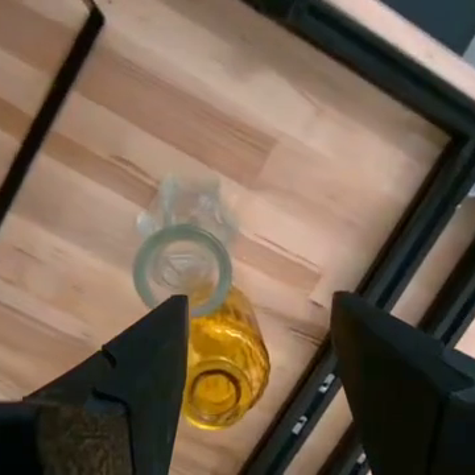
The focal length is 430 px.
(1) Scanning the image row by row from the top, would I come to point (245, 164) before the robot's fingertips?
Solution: Yes.
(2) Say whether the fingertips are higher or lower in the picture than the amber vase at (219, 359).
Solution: Higher.
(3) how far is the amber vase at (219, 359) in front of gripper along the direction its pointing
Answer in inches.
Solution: 3.2 inches.
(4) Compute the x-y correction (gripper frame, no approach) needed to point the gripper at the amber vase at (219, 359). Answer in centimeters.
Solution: Left by 1.1 centimeters and down by 7.6 centimeters.
